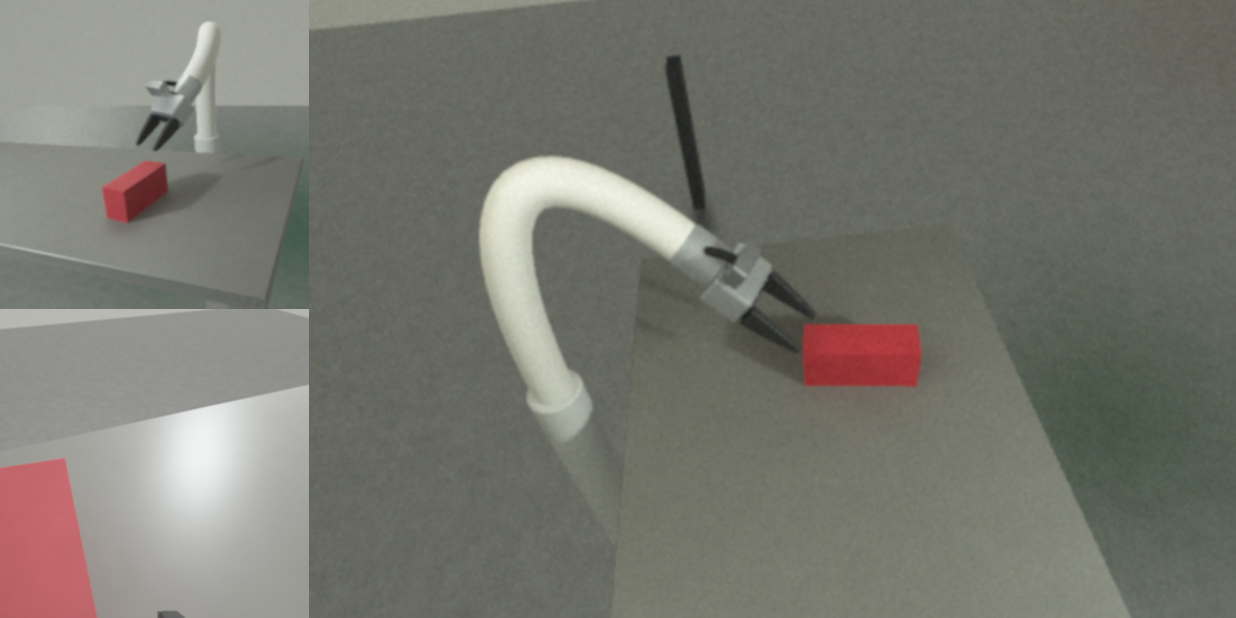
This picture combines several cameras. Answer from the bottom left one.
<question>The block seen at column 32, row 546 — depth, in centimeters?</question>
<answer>It's roughly 20.5 centimeters from the lens.</answer>
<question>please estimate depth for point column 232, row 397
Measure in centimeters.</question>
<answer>The camera is 262.7 centimeters from point column 232, row 397.</answer>
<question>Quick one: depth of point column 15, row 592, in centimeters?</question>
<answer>It's roughly 17.9 centimeters from the lens.</answer>
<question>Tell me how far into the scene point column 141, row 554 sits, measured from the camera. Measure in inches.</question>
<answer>Estimated at 11.8 inches.</answer>
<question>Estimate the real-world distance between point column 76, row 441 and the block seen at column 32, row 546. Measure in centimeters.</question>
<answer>~26.0 centimeters</answer>
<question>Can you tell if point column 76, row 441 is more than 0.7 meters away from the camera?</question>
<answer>no</answer>
